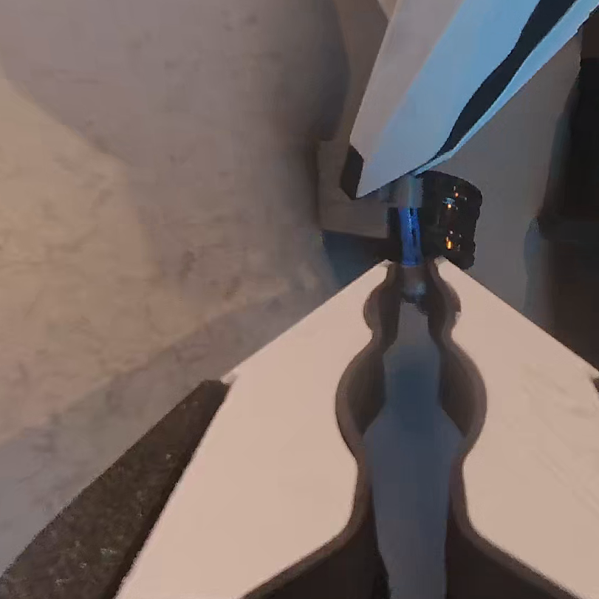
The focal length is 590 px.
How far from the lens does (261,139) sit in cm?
17.0

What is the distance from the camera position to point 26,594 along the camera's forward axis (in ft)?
0.232

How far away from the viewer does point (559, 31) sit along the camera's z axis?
5.01 inches

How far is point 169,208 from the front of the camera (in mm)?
153

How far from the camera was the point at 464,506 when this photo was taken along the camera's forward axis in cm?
7.1

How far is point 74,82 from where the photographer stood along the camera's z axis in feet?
0.466

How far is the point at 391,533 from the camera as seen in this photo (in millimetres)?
192

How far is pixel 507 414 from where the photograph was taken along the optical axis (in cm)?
8.4

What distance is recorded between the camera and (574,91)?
289mm
